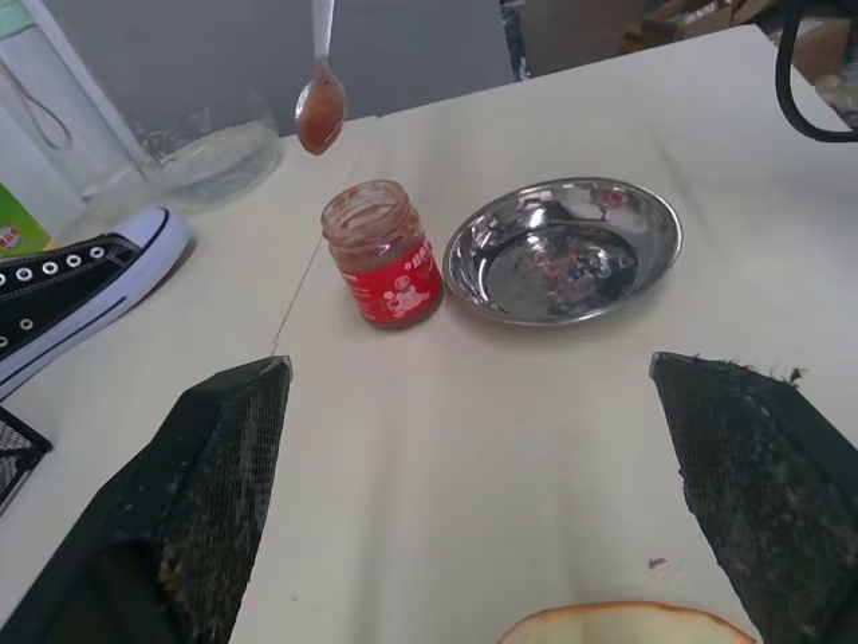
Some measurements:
How long would the jam jar located at x=382, y=254 be if I held it up to a ruler in inches?
3.6

the jam jar located at x=382, y=254, width
Answer in inches.
2.1

If I'm looking through this camera, how far away is the jam jar located at x=382, y=254 in inches?
11.8

